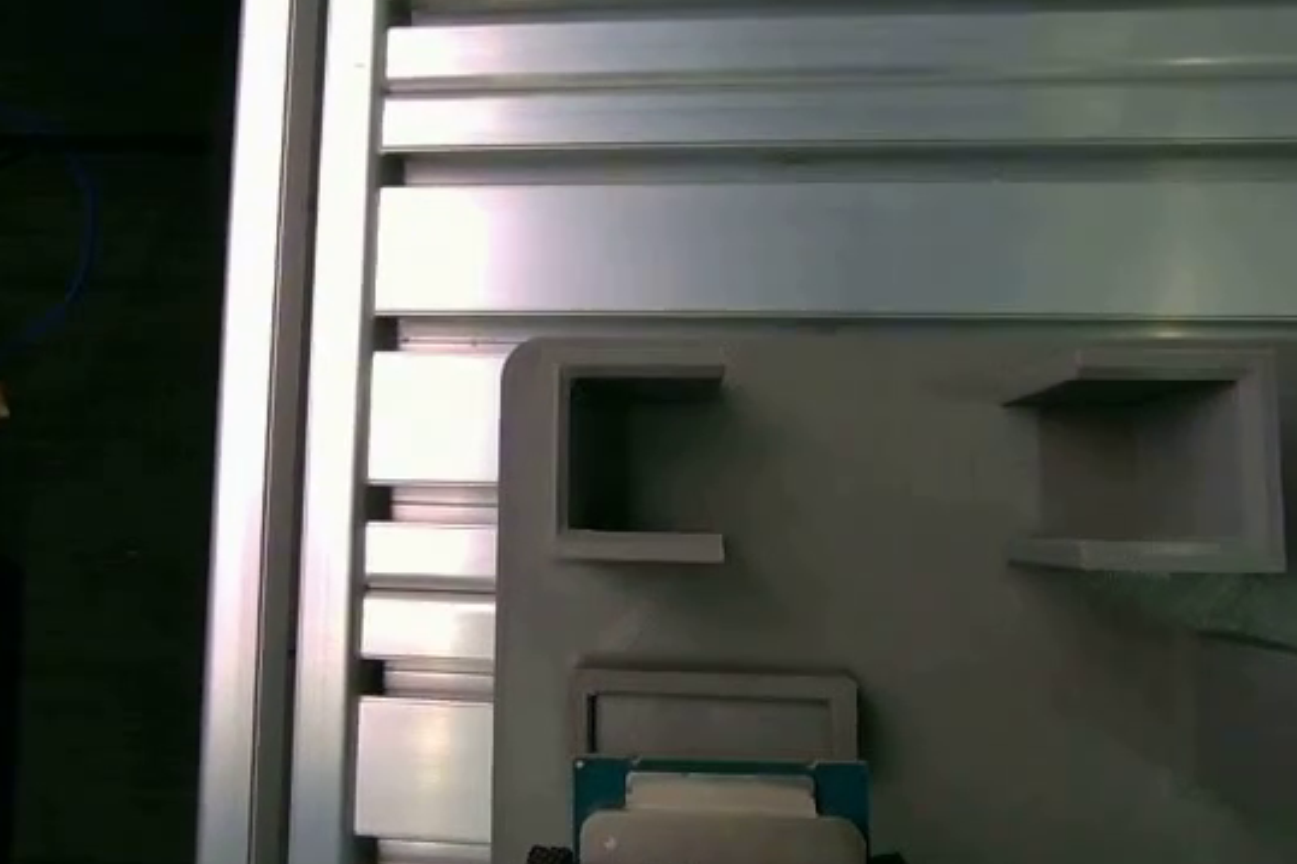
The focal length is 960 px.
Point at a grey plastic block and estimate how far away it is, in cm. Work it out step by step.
Position in the image: (1156, 436)
Opposite edges: (1040, 459), (1278, 459)
Size in the image = 1278 - 1040 = 238 px
True size ≈ 4.5 cm
Distance from the camera = focal length · true size / size in the image = 960 · 4.5 / 238 = 18.2 cm
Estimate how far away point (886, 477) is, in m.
0.203
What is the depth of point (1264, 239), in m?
0.205
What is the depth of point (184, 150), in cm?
113.7
